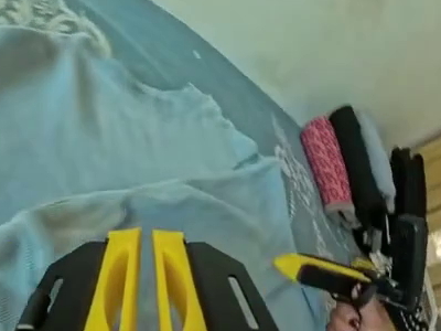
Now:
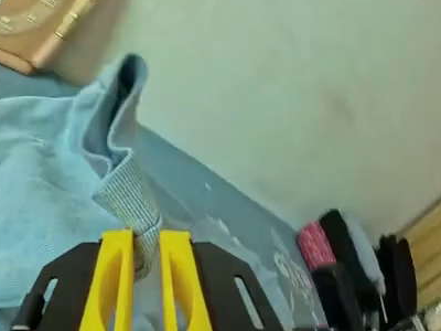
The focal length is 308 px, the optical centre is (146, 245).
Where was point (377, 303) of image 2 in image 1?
[382, 222]
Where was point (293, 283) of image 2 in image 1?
[295, 183]
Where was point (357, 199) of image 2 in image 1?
[375, 97]
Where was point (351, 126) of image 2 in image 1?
[377, 13]
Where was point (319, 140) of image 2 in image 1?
[338, 22]
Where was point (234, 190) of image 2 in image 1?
[230, 66]
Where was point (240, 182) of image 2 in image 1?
[239, 59]
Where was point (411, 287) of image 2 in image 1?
[420, 211]
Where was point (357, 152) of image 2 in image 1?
[380, 46]
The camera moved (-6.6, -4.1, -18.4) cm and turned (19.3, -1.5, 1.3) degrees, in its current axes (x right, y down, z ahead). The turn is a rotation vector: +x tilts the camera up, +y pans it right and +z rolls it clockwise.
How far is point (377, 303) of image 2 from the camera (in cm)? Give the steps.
In image 1: (382, 222)
Lens distortion: too large to triangulate
Depth by eye: about 122.5 cm
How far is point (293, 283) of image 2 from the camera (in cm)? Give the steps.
In image 1: (295, 183)
Lens distortion: too large to triangulate
Depth by eye: about 101.4 cm
